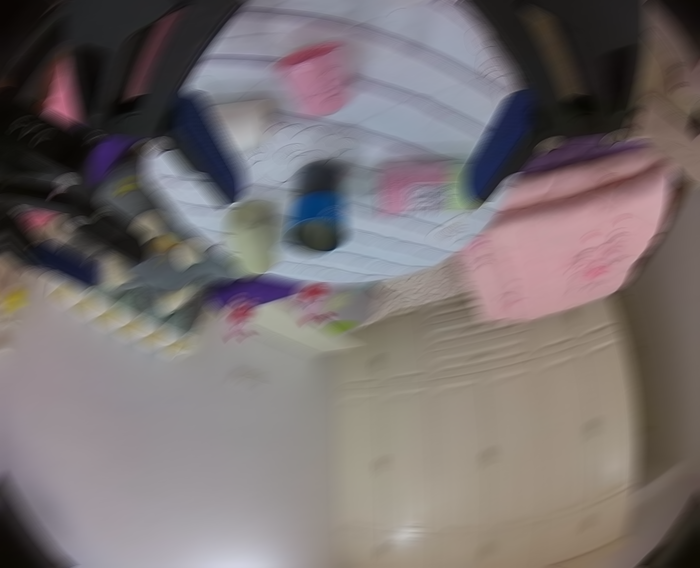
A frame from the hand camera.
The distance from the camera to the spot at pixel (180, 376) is 99.5cm.
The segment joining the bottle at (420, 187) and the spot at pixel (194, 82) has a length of 30.1cm.
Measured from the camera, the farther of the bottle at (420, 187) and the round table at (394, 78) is the bottle.
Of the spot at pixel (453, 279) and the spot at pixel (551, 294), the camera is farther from the spot at pixel (453, 279).
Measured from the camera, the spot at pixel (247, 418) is 127.2cm away.
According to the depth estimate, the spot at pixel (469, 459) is 142.5cm from the camera.
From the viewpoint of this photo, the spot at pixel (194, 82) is 20.3cm away.
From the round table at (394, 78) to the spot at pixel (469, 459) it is 200.8cm.
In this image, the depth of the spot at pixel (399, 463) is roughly 162.6cm.
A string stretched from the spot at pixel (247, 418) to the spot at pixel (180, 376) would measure 47.3cm.
